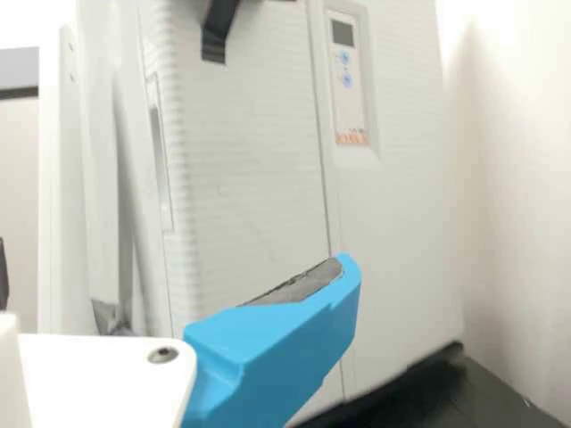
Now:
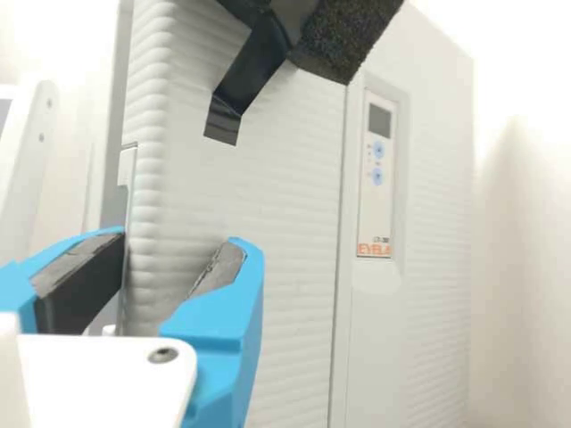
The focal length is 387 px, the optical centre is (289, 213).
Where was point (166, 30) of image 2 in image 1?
out of view
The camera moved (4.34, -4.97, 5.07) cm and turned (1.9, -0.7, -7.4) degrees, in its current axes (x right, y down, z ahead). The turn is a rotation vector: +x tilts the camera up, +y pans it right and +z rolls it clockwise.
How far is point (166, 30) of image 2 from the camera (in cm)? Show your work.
In image 1: out of view, so can't triangulate
Depth by eye ≈ 12.9 cm
